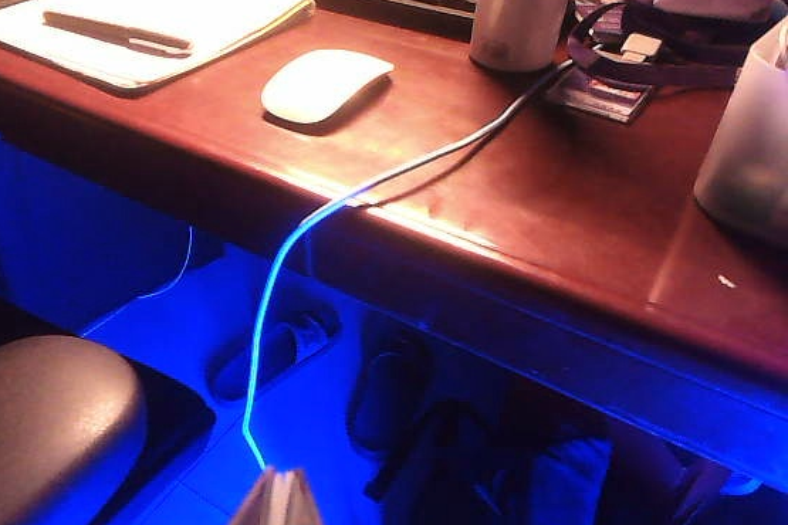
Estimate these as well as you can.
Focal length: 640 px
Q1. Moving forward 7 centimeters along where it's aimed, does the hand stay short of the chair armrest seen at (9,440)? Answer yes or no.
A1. Yes.

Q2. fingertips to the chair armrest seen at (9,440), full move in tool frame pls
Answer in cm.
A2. 13.7 centimeters left, 13.9 centimeters down and 13.3 centimeters forward.

